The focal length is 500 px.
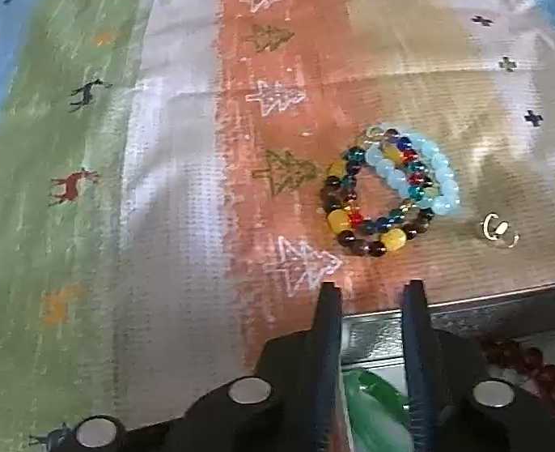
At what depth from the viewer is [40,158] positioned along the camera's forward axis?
32.1cm

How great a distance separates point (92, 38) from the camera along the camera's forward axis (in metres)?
0.39

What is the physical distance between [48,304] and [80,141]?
0.396ft

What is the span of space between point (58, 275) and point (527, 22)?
441mm

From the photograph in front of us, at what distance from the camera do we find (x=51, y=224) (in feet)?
0.96

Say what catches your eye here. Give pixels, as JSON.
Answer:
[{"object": "small gold ring", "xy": [498, 229]}, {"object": "pale blue bead bracelet", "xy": [428, 171]}, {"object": "multicoloured bead bracelet", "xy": [363, 203]}]

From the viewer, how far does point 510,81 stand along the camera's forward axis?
0.35 metres

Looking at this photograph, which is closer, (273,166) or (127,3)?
(273,166)

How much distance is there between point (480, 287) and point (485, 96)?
161 millimetres

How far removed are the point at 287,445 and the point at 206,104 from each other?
30.3 centimetres

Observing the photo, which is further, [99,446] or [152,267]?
[152,267]

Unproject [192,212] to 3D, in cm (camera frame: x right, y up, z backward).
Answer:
(-5.2, 0.7, -29.7)

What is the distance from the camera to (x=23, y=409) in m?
0.23

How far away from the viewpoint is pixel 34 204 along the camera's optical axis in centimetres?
30.1

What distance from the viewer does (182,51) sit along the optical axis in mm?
380

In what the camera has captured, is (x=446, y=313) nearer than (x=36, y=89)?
Yes

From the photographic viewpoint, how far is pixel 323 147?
1.074ft

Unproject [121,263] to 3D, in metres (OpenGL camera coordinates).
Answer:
(-0.091, -0.023, -0.279)
